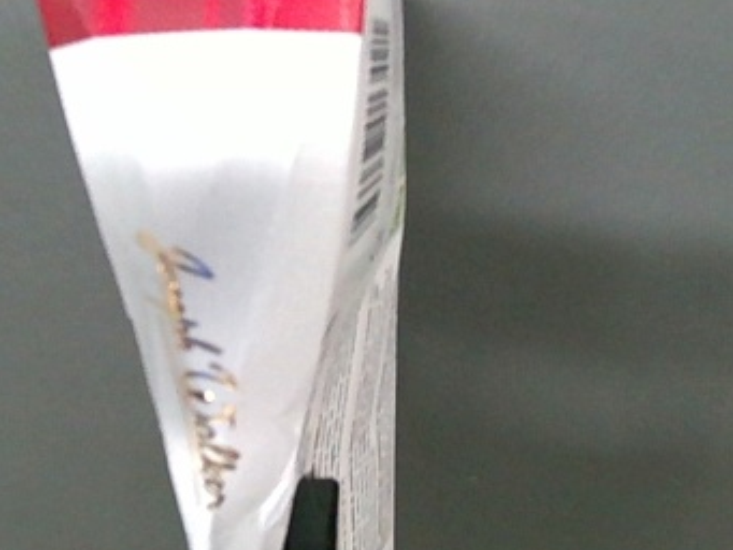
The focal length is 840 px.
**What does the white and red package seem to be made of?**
Glossy plastic wrapping

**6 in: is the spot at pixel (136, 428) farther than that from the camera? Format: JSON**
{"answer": true}

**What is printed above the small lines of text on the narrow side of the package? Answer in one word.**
Barcode

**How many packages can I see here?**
One

